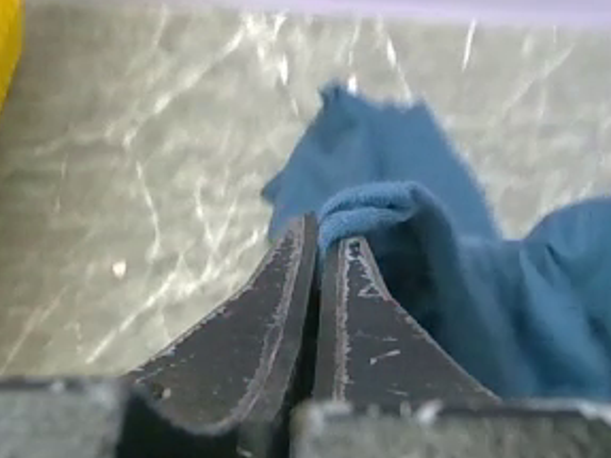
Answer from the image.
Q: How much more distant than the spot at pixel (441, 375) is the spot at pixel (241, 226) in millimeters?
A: 521 millimeters
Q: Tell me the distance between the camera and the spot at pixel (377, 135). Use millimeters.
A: 627 millimeters
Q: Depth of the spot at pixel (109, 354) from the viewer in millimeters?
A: 540 millimeters
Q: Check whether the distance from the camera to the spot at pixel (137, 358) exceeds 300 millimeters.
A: yes
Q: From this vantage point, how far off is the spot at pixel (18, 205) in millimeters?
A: 595 millimeters
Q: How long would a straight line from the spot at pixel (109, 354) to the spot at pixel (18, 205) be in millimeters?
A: 134 millimeters
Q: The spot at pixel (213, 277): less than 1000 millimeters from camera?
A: yes
